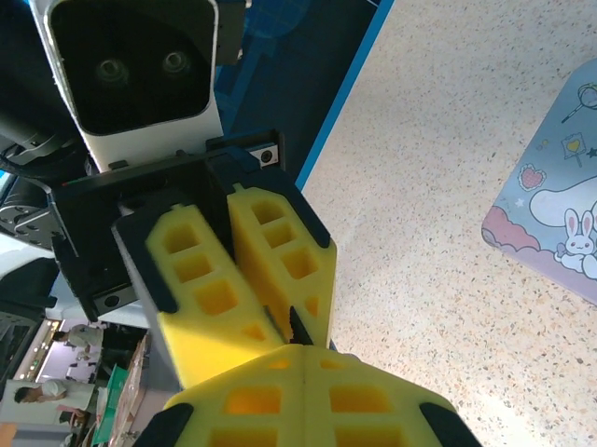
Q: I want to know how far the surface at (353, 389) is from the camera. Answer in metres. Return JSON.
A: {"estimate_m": 0.071}
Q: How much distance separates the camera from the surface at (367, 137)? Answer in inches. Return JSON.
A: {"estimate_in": 22.9}
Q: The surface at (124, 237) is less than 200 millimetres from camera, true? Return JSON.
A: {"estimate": true}
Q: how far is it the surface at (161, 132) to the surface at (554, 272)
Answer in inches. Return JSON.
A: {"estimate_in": 8.4}
